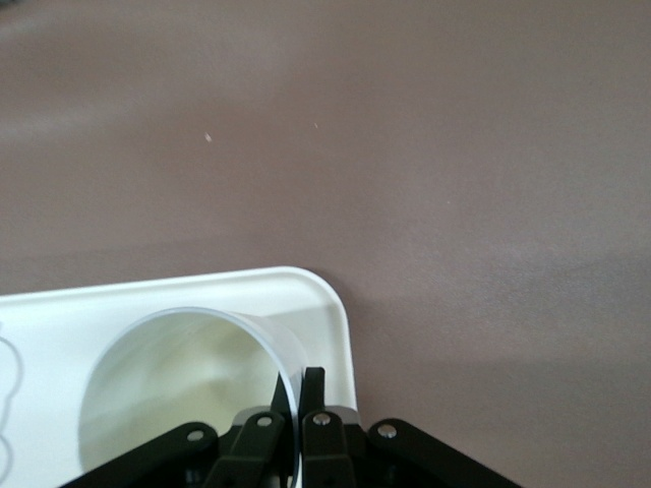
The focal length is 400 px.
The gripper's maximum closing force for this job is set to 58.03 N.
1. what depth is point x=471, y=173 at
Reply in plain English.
Somewhere near 22 cm.
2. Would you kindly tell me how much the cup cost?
The photo can't show its price
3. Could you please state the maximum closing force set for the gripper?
58.03 N
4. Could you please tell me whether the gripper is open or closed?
Closed on the cup's rim
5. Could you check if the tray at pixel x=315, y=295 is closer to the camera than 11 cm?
no
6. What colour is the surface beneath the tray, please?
Brown
